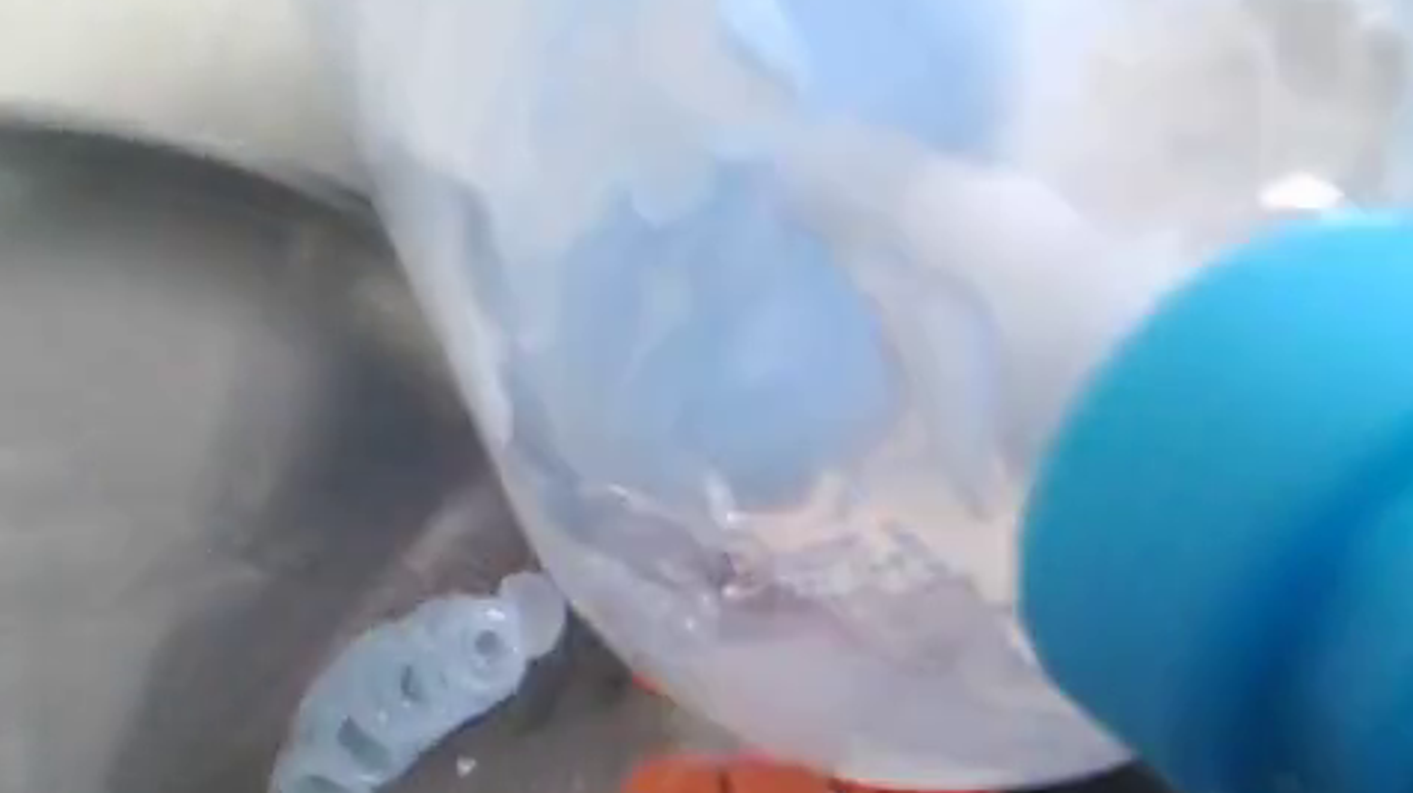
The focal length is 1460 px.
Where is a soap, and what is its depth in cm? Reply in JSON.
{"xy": [405, 699], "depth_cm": 26.3}
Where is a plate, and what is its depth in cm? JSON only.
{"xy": [43, 580], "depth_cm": 24.6}
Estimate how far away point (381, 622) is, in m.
0.262
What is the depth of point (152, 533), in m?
0.251
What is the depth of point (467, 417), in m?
0.265
